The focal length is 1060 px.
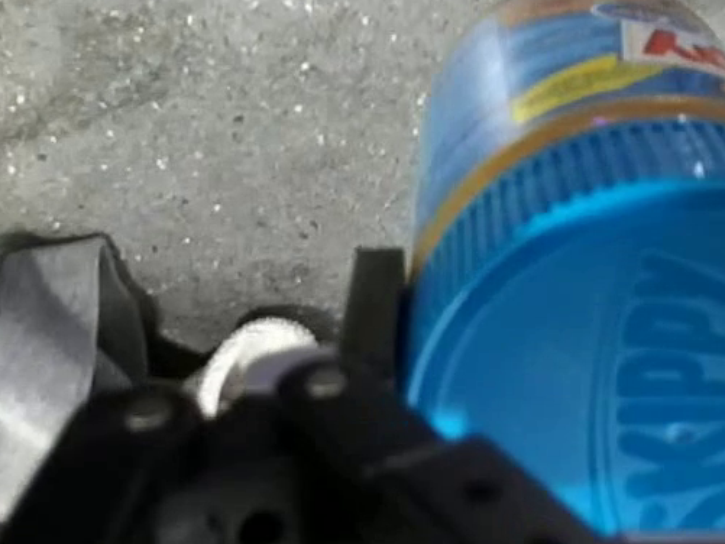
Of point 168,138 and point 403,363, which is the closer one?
point 403,363

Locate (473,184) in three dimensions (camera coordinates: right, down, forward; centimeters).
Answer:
(1.6, -1.2, 14.6)

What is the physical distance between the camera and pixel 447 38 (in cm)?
38.6

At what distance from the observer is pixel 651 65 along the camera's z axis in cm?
15.7

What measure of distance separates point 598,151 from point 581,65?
0.098 ft

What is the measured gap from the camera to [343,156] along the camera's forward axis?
0.42m

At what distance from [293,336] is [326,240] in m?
0.04

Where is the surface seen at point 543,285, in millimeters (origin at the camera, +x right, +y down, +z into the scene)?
(23, 2, 132)

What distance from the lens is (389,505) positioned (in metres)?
0.10

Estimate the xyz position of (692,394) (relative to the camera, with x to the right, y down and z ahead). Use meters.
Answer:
(0.043, 0.016, 0.138)

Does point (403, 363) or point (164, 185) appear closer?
point (403, 363)

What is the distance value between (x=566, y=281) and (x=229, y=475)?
0.05m

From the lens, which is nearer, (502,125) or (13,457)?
(502,125)

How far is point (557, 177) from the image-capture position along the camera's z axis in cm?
13.3

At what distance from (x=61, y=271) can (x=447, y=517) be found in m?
0.37

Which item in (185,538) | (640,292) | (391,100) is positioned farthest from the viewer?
(391,100)

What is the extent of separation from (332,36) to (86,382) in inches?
6.45

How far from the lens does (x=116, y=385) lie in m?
0.45

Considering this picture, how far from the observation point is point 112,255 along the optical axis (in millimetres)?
451

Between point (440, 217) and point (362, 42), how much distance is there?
253mm

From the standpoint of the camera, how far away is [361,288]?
0.15m

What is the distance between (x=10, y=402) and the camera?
1.391ft

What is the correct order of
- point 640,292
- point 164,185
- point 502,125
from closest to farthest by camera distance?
point 640,292 < point 502,125 < point 164,185
